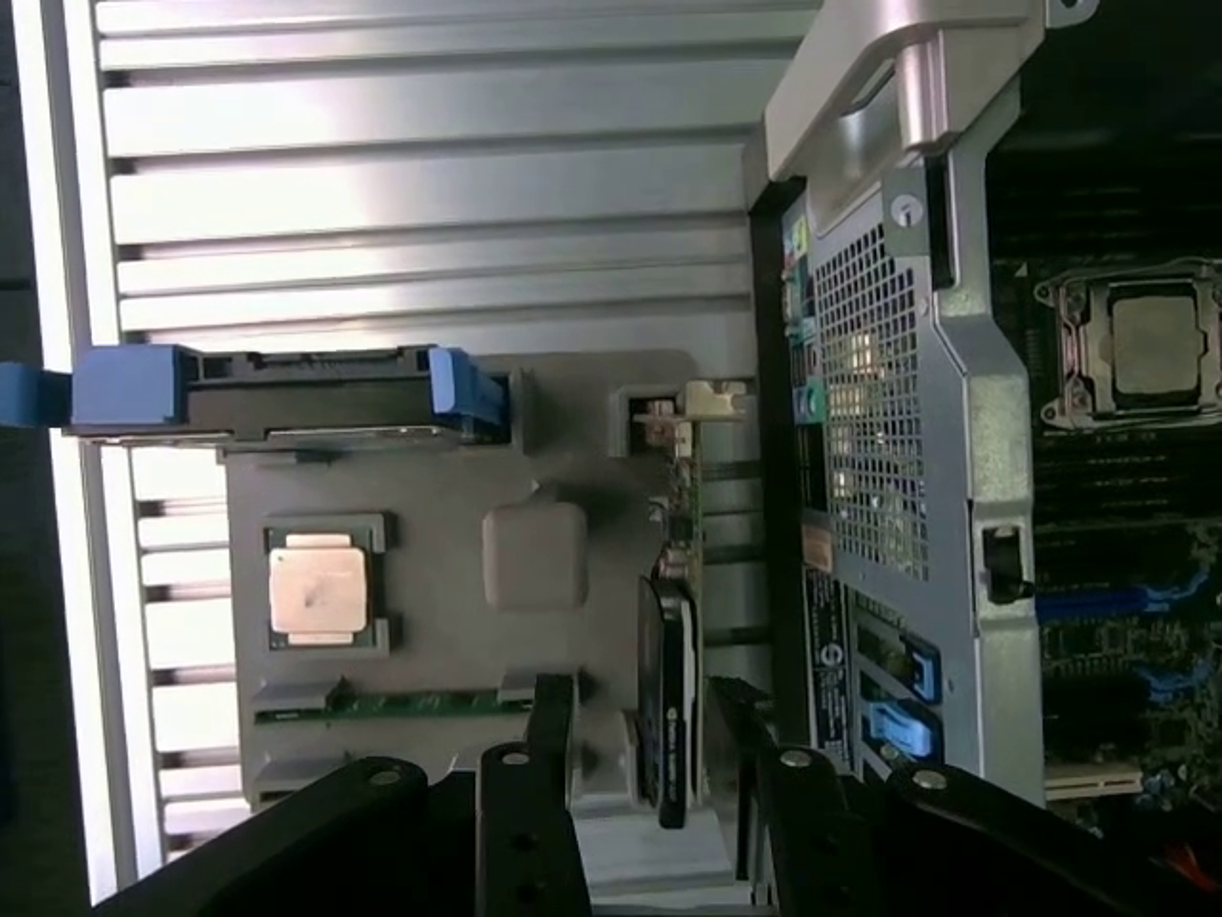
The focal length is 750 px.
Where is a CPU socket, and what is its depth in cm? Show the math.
Pixel: (1138, 329)
Endpoints: (1128, 271), (1133, 424)
Span in pixels = √((1133 - 1128)² + (424 - 271)²) = 153 px
Physical span ≈ 7.0 cm
Depth = focal length × physical span / span in pixels = 750 × 7.0 / 153 = 34.3 cm
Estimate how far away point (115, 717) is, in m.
0.36
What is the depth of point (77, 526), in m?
0.35
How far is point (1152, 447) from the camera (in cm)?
34.3
